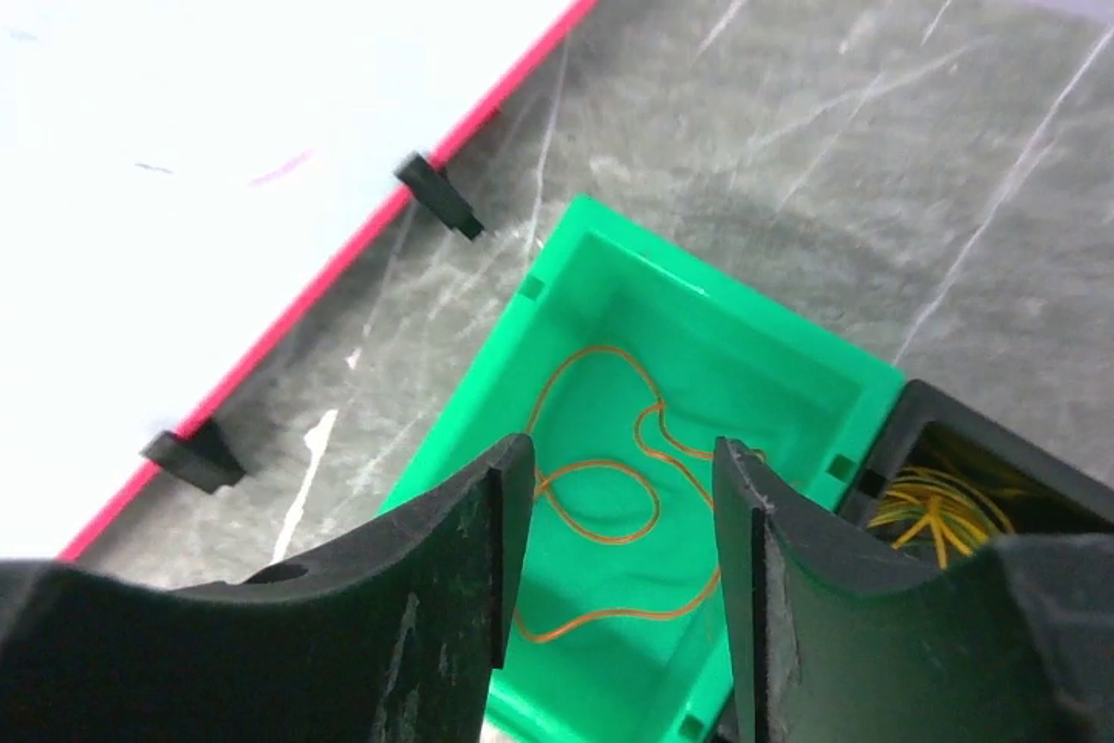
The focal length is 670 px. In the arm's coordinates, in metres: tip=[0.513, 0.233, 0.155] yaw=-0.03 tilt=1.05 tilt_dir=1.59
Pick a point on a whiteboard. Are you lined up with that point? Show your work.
Whiteboard: at (200, 127)
Going straight down, the gripper lands at: (663, 469)
Gap right in the image: about -0.163 m
Gap up in the image: about 0.119 m
Image right, in the arm's axes = (cos(yaw), sin(yaw)) = (cos(-0.03), sin(-0.03)) = (1.000, -0.030)
Image up, in the arm's axes = (-sin(yaw), cos(yaw)) = (0.030, 1.000)
Move = gap right * image right + gap up * image up = -0.163 * (1.000, -0.030) + 0.119 * (0.030, 1.000) = (-0.159, 0.124) m
Target = tip + move = (0.513, 0.233) + (-0.159, 0.124) = (0.354, 0.357) m
Distance to move = sqrt((-0.159)^2 + 0.124^2) = 0.202 m
Lined up (within 0.02 m)? 0.202 >= 0.02, so no
